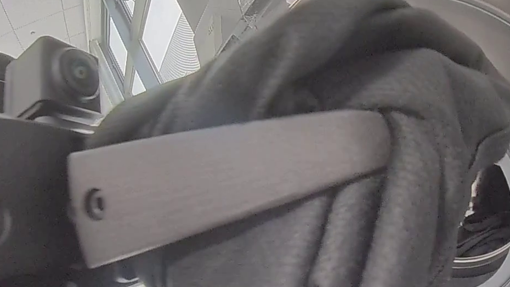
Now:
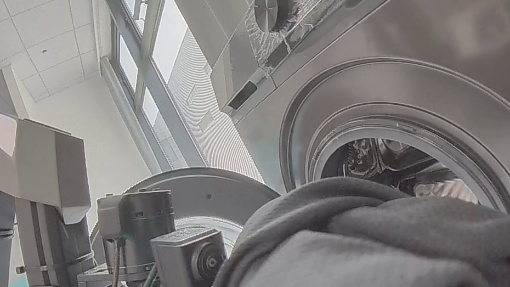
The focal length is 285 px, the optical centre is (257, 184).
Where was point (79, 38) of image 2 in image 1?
[68, 19]
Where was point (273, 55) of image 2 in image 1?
[257, 0]
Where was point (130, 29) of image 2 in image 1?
[120, 10]
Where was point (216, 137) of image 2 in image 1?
hidden
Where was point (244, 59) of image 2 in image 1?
[227, 11]
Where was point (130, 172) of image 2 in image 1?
hidden
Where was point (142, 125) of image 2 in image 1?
hidden
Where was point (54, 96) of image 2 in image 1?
hidden
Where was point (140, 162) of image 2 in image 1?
hidden
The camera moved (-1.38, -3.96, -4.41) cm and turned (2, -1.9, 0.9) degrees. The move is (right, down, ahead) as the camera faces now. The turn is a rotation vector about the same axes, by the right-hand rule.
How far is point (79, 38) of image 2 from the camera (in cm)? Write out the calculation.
Same point in image 1: (68, 19)
Lens distortion: too large to triangulate
Depth by eye ≈ 285.2 cm
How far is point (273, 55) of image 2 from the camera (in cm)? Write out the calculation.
Same point in image 1: (257, 0)
Lens distortion: too large to triangulate
Depth by eye ≈ 35.9 cm
